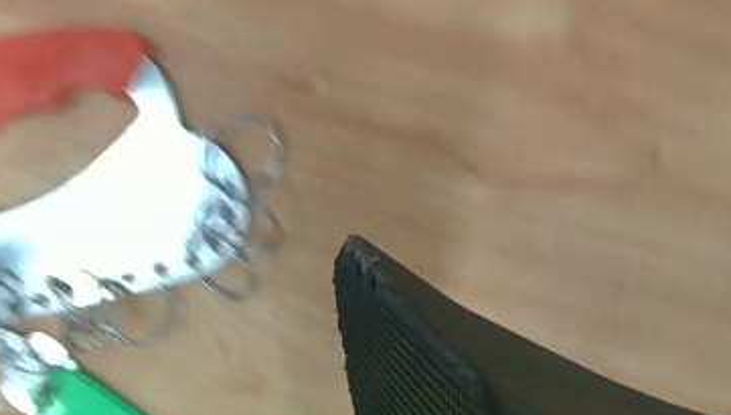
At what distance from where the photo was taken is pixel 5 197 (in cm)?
26.2

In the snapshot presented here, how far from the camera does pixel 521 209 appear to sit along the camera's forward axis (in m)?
0.257

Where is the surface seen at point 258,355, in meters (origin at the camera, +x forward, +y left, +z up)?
(0.262, 0.032, -0.044)

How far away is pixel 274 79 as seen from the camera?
0.258m

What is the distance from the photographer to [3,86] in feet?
0.848

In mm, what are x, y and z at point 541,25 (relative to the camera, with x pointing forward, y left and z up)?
(255, -47, 51)

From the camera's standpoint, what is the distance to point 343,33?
0.841 feet

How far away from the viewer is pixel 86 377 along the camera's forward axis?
0.262 metres

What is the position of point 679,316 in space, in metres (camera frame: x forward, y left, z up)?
(0.258, -0.080, -0.028)

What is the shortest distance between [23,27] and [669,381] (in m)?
0.212

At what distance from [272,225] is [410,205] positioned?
0.131 ft

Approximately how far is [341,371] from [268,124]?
75mm

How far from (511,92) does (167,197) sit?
10.3 centimetres

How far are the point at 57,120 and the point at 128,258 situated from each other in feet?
0.160

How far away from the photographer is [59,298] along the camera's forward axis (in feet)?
0.859

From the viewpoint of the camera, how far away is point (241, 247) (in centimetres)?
26.0

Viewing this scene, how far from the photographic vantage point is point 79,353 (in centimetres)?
26.3

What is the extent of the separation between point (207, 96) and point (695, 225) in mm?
137
